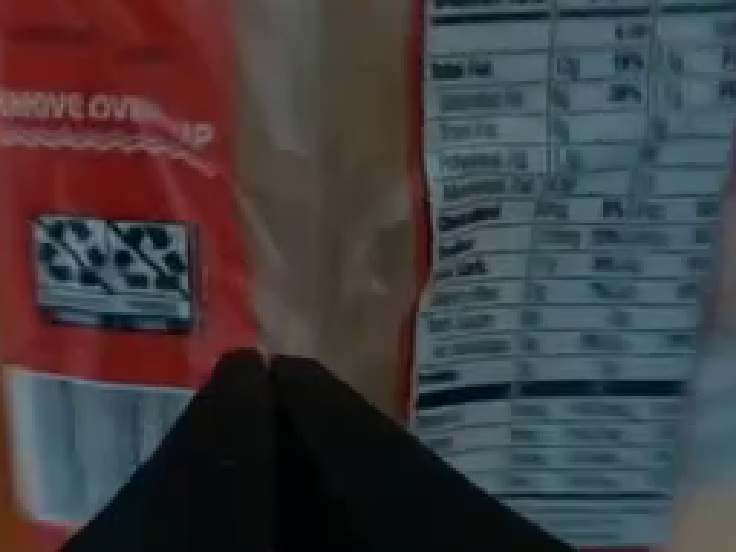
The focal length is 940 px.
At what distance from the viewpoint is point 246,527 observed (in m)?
0.066

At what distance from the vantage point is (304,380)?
97mm

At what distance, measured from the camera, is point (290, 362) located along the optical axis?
103 mm

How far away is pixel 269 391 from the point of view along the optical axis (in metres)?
0.093

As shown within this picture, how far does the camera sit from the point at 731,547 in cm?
26.0

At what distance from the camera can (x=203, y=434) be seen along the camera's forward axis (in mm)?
81

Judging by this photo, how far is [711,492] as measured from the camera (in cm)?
25.8

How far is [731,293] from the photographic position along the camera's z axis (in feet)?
0.813
